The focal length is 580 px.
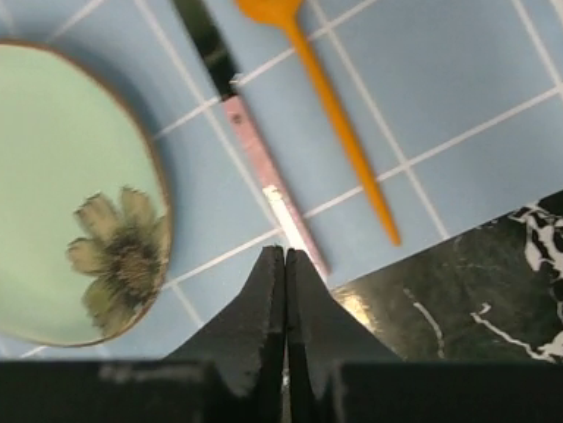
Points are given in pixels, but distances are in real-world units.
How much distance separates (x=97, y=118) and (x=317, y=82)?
0.426 feet

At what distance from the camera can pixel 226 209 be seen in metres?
0.341

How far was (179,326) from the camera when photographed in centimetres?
37.9

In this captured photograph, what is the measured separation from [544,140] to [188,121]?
19.0 centimetres

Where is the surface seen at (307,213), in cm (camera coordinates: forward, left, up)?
(32.6, -1.5, -0.1)

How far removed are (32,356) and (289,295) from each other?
375 millimetres

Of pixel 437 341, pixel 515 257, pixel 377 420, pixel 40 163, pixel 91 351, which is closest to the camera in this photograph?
pixel 377 420

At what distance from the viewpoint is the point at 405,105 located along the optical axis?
291 mm

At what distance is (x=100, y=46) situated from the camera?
12.93 inches

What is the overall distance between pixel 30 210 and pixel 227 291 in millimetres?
140

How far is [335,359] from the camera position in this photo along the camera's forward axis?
0.269 ft

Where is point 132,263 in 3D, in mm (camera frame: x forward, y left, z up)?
(359, 92, -32)

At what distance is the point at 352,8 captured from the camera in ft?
0.928

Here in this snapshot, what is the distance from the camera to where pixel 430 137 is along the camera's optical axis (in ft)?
0.962

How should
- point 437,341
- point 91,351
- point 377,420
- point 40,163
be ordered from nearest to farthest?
point 377,420, point 437,341, point 40,163, point 91,351

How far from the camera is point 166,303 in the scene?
0.376 metres

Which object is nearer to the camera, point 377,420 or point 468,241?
point 377,420

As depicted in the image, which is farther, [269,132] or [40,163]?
[40,163]

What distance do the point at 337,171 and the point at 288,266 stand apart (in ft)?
0.609

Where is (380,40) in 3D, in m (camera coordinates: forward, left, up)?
(0.284, -0.050, 0.086)

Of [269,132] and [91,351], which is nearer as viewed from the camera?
[269,132]

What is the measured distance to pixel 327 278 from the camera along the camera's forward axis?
33.6 centimetres

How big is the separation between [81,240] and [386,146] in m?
0.202
